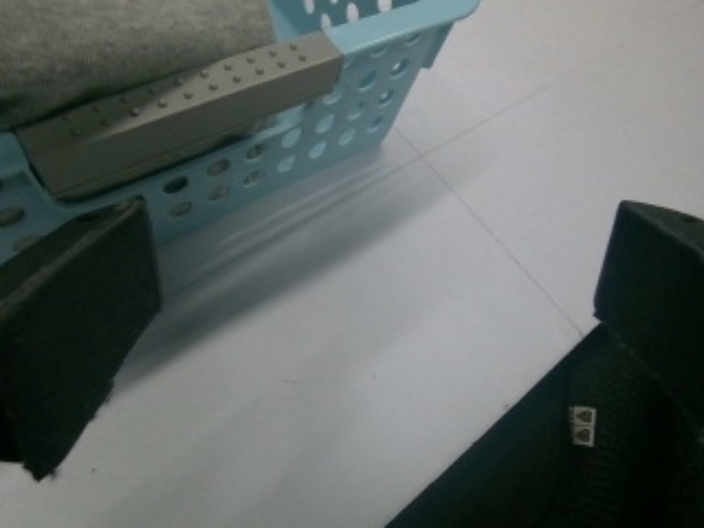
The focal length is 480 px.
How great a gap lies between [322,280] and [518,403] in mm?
89

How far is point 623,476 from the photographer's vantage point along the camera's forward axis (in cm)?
23.7

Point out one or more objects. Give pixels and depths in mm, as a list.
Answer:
- basket wall (317, 133): 176 mm
- grey studded bar (185, 113): 110 mm
- cloth (42, 45): 91 mm

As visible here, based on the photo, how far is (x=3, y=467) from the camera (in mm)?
141

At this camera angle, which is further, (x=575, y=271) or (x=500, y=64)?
(x=500, y=64)

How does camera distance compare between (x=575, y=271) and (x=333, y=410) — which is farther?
(x=575, y=271)

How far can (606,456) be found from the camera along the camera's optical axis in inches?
9.63

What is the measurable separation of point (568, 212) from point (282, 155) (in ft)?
0.463

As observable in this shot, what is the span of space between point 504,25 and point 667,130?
112 millimetres

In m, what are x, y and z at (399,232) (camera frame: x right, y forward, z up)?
(0.020, 0.206, 0.014)

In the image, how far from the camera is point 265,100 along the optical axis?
123 millimetres

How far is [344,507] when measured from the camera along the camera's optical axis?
0.504 feet

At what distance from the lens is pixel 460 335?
189 millimetres

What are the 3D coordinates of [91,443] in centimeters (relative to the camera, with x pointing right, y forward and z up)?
(-8.2, 14.8, -5.6)

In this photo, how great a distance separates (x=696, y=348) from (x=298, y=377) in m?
0.123

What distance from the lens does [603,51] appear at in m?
0.294

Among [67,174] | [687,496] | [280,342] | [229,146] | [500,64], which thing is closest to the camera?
[67,174]

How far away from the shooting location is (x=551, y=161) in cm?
24.2
